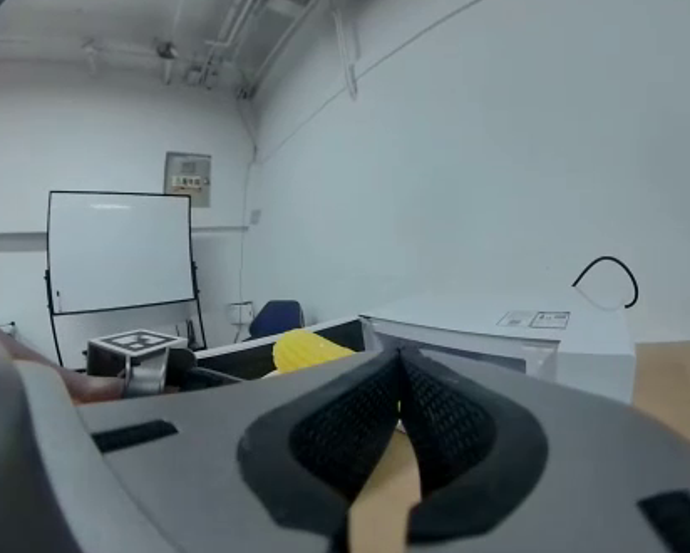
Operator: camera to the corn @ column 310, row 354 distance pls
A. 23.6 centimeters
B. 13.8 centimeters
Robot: A.
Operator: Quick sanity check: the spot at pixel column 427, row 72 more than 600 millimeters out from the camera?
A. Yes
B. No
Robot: A.
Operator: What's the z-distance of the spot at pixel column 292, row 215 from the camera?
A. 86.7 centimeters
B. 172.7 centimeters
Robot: B.
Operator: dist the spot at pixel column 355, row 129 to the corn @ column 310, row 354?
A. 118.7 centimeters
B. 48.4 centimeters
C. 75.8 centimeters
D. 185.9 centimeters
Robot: A.
